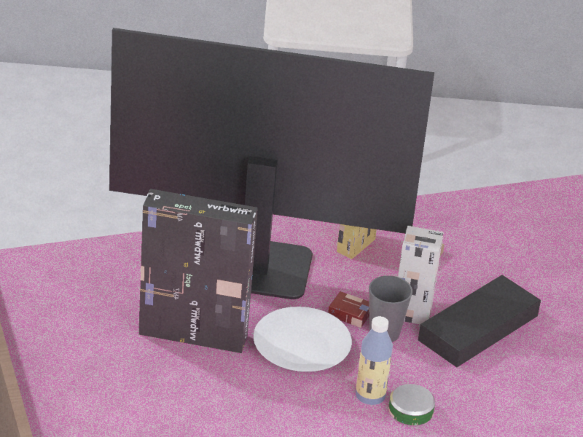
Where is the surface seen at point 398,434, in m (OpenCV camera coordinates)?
(0.198, 0.400, 3.455)

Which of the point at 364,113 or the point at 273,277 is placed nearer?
the point at 364,113

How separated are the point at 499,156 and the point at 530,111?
11.59 inches

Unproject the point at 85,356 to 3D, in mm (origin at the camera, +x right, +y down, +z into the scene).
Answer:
(-393, 263, 3562)

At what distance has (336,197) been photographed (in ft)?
12.057

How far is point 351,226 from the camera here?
381.5 cm

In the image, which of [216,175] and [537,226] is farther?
[537,226]

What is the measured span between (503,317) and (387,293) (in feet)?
0.773

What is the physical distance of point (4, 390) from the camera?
128.78 inches

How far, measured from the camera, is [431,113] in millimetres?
6022

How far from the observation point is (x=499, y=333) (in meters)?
3.674

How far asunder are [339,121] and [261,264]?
1.224 feet

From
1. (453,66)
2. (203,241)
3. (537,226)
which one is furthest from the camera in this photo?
(453,66)

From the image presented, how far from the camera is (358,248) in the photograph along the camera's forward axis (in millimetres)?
3865

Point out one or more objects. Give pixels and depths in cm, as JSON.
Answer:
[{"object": "box", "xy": [479, 320], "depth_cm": 366.5}]

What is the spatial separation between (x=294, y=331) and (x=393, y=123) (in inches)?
18.00

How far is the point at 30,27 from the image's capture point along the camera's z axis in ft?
19.660

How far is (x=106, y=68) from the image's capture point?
6.078 metres
